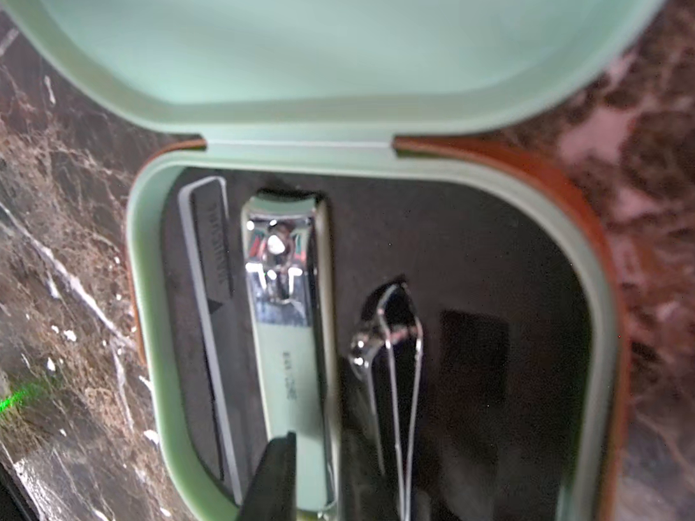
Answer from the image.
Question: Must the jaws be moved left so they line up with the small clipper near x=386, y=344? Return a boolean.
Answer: False

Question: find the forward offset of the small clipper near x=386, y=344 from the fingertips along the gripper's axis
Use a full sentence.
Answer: For the fingertips to be even with the small clipper near x=386, y=344, the arm must advance 0.2 in.

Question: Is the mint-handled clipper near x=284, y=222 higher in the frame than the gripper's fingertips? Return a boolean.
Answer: True.

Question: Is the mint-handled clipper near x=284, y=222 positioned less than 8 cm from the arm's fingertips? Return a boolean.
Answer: True

